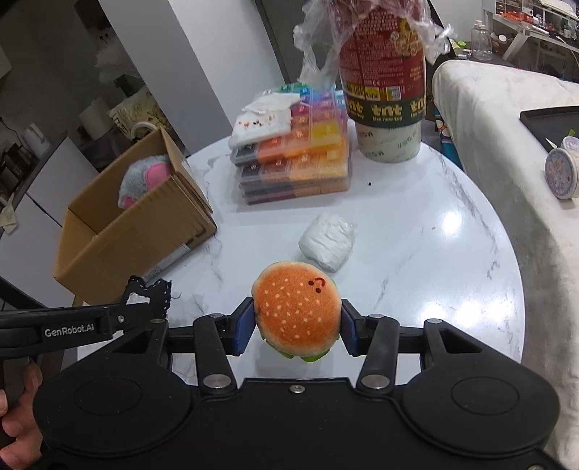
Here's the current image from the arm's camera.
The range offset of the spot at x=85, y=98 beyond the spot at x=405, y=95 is 122.7cm.
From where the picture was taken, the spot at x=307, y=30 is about 22.3cm away.
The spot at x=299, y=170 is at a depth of 28.2cm.
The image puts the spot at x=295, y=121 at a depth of 30.2cm.
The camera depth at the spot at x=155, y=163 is 29.8cm.
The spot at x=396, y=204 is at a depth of 27.2cm.
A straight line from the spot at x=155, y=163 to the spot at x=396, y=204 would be 29.2cm long.
